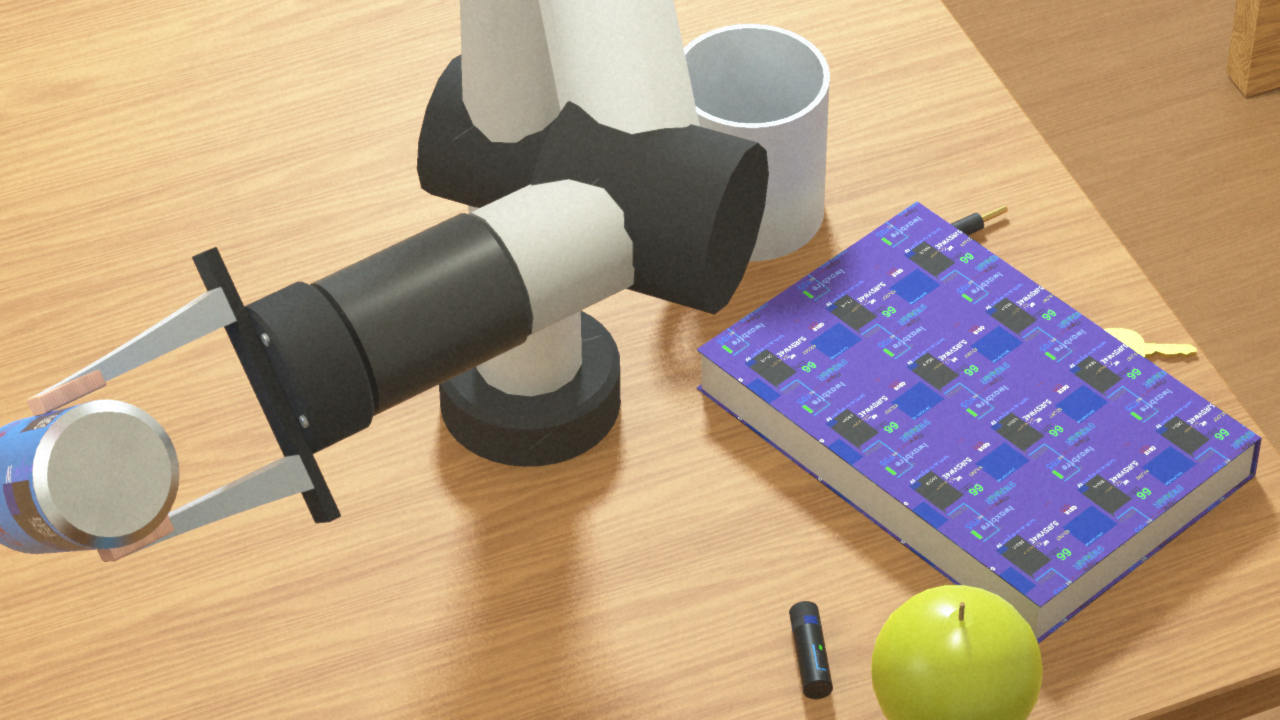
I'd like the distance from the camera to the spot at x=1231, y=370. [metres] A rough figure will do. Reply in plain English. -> Looks like 3.2 meters.
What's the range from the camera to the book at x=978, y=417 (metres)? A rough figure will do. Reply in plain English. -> Its depth is about 1.8 meters.
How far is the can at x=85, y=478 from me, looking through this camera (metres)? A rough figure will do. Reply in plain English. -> Approximately 1.3 meters.
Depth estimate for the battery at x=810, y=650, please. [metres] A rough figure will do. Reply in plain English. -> The camera is 1.7 meters from the battery at x=810, y=650.
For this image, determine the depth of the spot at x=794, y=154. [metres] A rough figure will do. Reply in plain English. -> Depth: 1.9 meters.
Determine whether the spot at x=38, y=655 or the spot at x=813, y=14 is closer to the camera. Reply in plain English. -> The spot at x=38, y=655, by the look of it.
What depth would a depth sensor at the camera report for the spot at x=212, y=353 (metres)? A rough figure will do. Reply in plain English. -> The spot at x=212, y=353 sits about 1.9 meters away.
